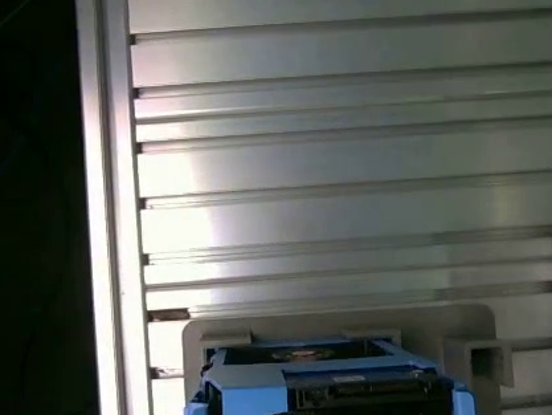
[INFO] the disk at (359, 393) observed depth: 209 mm
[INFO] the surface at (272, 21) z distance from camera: 386 mm
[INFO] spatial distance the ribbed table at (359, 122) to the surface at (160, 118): 141 mm
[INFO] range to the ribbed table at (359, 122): 381 mm
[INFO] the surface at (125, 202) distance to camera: 364 mm
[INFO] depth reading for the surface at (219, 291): 362 mm
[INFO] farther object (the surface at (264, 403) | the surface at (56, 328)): the surface at (56, 328)
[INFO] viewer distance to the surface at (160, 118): 375 mm
